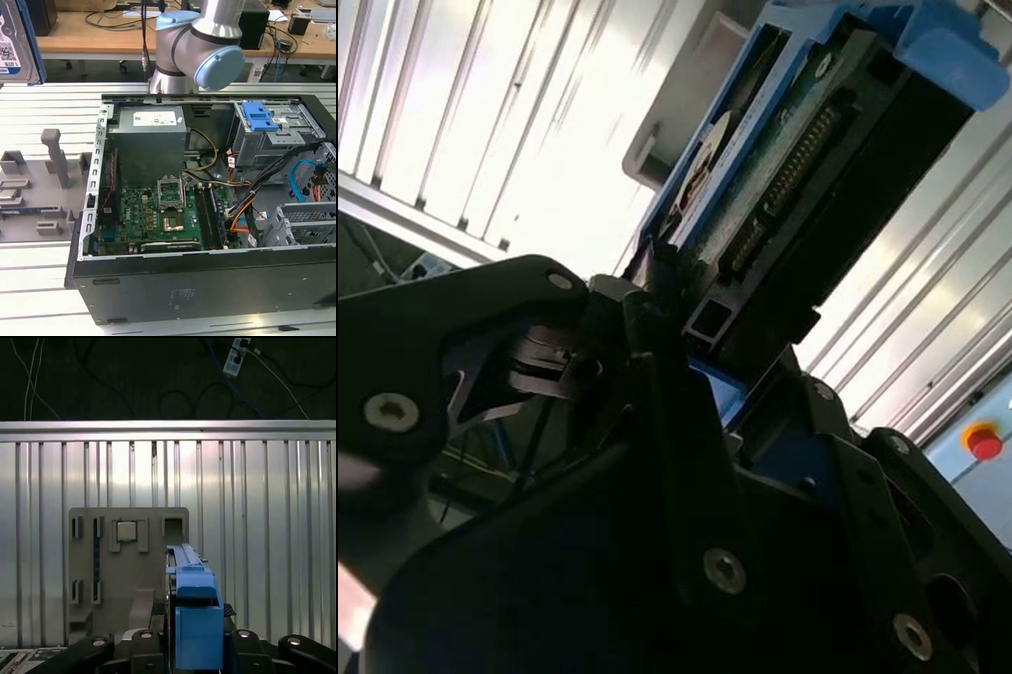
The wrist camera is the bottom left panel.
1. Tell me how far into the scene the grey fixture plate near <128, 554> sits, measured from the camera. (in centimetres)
48.1 cm
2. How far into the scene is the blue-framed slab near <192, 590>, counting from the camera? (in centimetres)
12.1 cm
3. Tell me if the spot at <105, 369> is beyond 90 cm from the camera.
yes
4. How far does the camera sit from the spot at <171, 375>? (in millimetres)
1344 mm
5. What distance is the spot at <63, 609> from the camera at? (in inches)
19.1 in
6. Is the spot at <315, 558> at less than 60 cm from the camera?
yes
